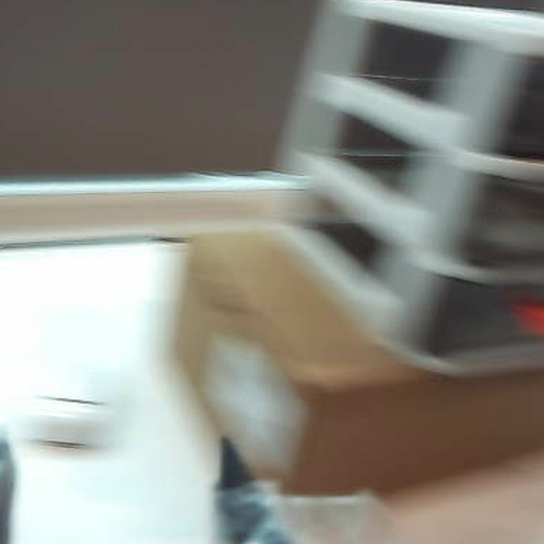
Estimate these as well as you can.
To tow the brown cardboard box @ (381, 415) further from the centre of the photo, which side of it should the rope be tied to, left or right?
right

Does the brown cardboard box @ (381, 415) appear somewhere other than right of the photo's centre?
no

